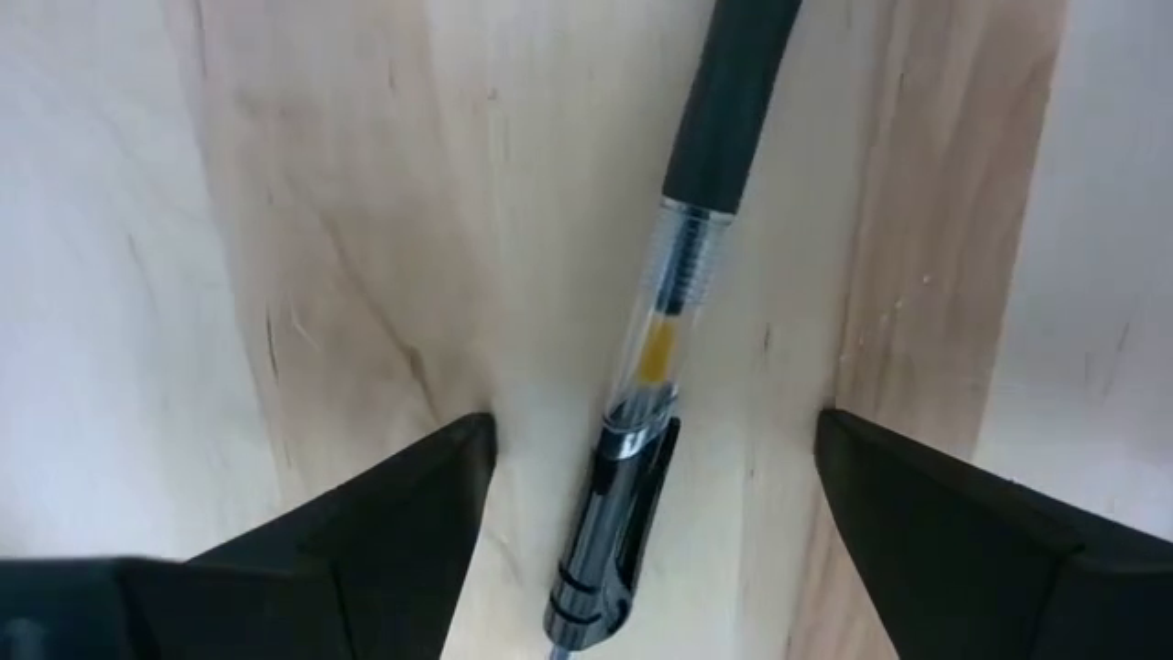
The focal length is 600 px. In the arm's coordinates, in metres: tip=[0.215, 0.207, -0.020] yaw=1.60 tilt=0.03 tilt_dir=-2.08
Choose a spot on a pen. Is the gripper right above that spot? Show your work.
Pen: pixel (710, 204)
Where the gripper would land: (647, 439)
Offset right in the image ≈ 0.007 m
Offset up in the image ≈ 0.044 m
Image right, in the arm's axes = (cos(yaw), sin(yaw)) = (cos(1.60), sin(1.60)) = (-0.029, 1.000)
Image up, in the arm's axes = (-sin(yaw), cos(yaw)) = (-1.000, -0.029)
Move = offset right · image right + offset up · image up = 0.007 · (-0.029, 1.000) + 0.044 · (-1.000, -0.029) = (-0.044, 0.006) m
New position = tip + move = (0.215, 0.207) + (-0.044, 0.006) = (0.171, 0.213) m
Distance to move = √((-0.044)² + 0.006²) = 0.044 m
Lined up (within 0.02 m)? 0.044 ≥ 0.02, so no
